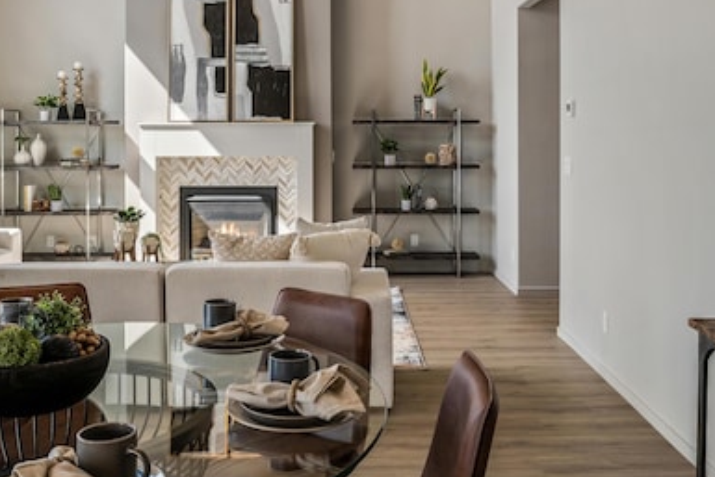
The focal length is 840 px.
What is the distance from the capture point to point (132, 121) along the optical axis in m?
7.78

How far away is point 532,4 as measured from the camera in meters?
6.77

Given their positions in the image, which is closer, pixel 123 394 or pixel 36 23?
pixel 123 394

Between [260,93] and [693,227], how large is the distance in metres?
5.06

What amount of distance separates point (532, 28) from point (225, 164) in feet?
9.90

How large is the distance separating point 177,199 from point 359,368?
19.8 ft

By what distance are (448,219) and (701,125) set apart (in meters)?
5.14

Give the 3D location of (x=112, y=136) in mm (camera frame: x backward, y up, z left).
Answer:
(-8262, 1012, 2426)

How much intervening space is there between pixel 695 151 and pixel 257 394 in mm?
2323

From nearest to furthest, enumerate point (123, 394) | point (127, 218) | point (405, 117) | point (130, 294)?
point (123, 394), point (130, 294), point (127, 218), point (405, 117)

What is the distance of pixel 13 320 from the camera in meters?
2.10

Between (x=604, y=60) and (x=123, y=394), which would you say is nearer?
(x=123, y=394)

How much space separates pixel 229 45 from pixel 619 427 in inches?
205

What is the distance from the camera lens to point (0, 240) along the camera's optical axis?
6.96m

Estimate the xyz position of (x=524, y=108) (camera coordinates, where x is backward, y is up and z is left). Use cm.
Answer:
(-711, 111, -142)

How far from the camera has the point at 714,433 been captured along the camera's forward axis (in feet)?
10.5

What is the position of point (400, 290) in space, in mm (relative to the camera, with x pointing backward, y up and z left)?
(-7242, -447, -368)

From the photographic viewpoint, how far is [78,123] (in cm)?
806

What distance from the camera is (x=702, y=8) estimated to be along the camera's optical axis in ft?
10.6

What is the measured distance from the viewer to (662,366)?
3741 mm

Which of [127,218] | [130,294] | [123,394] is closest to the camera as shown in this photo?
[123,394]

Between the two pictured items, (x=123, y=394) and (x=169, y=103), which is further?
(x=169, y=103)

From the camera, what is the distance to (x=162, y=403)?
1.82 meters
